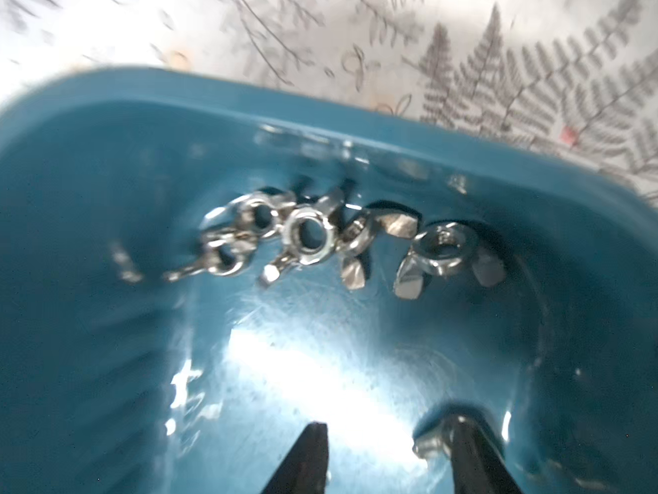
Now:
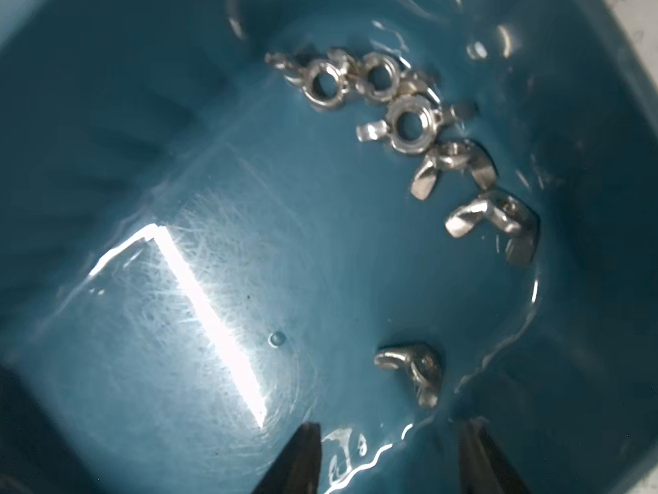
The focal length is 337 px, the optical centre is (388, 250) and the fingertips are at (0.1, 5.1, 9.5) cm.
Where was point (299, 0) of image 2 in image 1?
[176, 200]
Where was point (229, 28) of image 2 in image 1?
[124, 283]
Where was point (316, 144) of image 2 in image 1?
[252, 301]
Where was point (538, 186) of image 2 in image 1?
[459, 194]
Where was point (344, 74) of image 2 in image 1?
[232, 236]
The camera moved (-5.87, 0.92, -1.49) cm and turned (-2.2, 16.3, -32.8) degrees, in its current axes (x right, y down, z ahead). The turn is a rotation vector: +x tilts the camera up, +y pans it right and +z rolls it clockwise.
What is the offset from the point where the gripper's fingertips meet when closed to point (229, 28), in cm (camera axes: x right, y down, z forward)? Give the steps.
In image 1: (124, 283)
Lens distortion: small
Corrected for the turn = (124, 283) rotated by (2.2, -16.3, 32.8) degrees = (-39, 47)
Parallax in x = -39 - 229 = -268 px
Pixels from centre = -39 - 388 = -427 px
Depth = (focal length × move right - pixels from centre × move ahead) / parallax = (337 × (-5.87) - (-427) × (-1.49)) / (-268) = (-1978.19 - 636.23) / (-268) = -2614.42 / (-268) = 9.8 cm
Right of the camera ≈ -4.7 cm
Down from the camera ≈ -6.0 cm
From the fingertips = (right, down, depth) - fingertips = (-4.7, -6.0, 9.8) - (0.1, 5.1, 9.5) = (-4.8, -11.1, 0.3) cm
If I closed now, would that point be between the fingertips? no
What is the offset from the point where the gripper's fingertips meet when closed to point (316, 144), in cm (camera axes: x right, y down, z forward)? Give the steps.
In image 1: (252, 301)
Lens distortion: small
Corrected for the turn = (252, 301) rotated by (2.2, -16.3, 32.8) degrees = (124, 170)
Parallax in x = 124 - 316 = -192 px
Pixels from centre = 124 - 388 = -264 px
Depth = (focal length × move right - pixels from centre × move ahead) / parallax = (337 × (-5.87) - (-264) × (-1.49)) / (-192) = (-1978.19 - 393.36) / (-192) = -2371.55 / (-192) = 12.4 cm
Right of the camera ≈ -2.7 cm
Down from the camera ≈ -3.6 cm
From the fingertips = (right, down, depth) - fingertips = (-2.7, -3.6, 12.4) - (0.1, 5.1, 9.5) = (-2.8, -8.7, 2.9) cm
If I closed now, would that point be between the fingertips? no
